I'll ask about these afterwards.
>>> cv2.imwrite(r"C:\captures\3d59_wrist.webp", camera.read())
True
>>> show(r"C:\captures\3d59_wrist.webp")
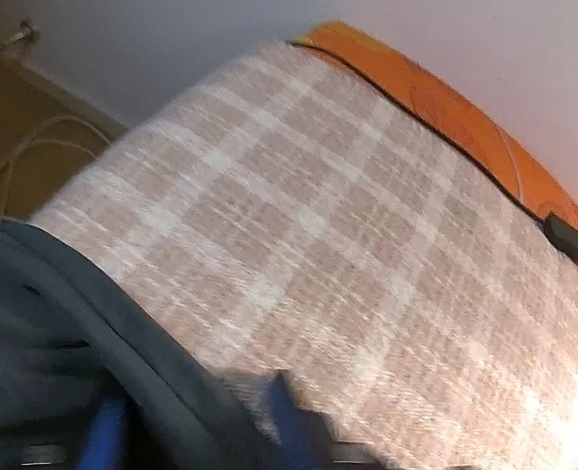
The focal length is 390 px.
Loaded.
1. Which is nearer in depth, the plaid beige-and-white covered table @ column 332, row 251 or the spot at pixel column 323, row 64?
plaid beige-and-white covered table @ column 332, row 251
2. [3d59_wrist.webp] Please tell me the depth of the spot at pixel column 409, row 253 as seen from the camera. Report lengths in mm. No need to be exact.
166
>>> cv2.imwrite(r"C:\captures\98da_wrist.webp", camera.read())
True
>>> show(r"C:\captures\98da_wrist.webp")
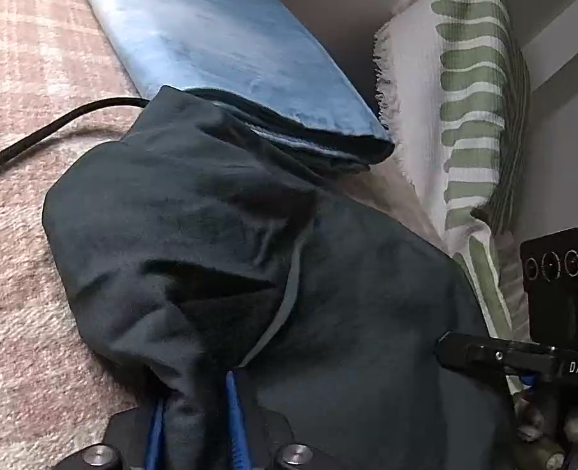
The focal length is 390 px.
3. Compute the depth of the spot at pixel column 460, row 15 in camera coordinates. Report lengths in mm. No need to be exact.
516
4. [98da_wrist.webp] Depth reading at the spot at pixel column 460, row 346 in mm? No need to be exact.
194
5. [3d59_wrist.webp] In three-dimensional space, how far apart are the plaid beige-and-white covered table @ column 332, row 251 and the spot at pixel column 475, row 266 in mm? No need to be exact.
80
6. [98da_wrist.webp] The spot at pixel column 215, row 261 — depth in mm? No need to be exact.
123
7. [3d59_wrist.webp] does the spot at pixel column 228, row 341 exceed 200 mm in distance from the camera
No.
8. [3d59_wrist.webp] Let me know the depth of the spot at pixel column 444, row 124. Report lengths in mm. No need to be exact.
235
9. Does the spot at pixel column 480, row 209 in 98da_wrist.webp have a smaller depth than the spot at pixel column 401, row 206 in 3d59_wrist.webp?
No.
